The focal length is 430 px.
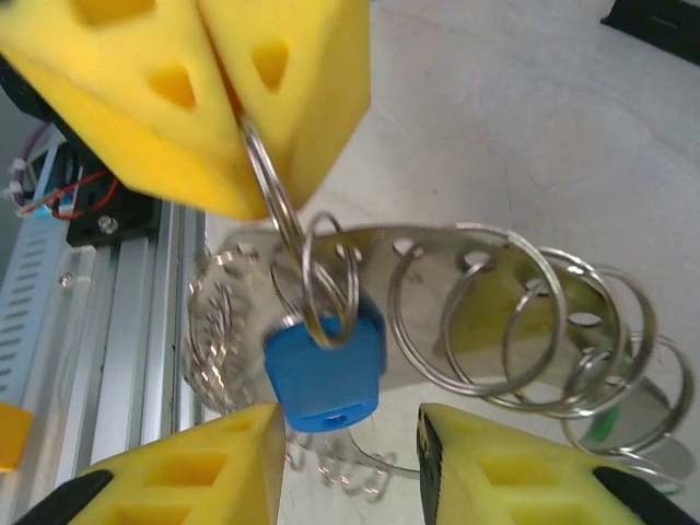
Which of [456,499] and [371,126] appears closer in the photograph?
[456,499]

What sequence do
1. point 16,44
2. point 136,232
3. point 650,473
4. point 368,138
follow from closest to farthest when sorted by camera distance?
point 16,44
point 650,473
point 136,232
point 368,138

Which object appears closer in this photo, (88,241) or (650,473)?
(650,473)

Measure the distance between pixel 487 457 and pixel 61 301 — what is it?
32.4 centimetres

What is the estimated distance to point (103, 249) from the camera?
328 mm

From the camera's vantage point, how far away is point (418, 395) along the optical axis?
23.9 cm

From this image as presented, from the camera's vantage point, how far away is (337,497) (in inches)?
8.45

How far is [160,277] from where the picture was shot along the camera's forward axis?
30.7cm

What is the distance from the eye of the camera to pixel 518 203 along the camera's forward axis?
304 mm

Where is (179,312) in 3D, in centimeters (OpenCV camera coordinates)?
(-11.3, 3.3, 29.3)

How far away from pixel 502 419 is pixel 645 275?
13.2cm

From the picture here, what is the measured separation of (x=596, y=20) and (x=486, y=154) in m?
0.224

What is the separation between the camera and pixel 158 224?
330mm

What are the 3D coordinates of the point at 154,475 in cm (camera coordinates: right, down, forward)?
(-2.9, 3.2, 6.5)

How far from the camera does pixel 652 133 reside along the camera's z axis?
1.070 ft

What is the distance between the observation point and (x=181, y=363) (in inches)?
10.73

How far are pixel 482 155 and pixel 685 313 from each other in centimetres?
16.9

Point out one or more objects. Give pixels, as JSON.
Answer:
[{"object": "keyring", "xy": [208, 334]}, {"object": "steel ring", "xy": [269, 188]}, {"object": "blue key", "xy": [325, 370]}]
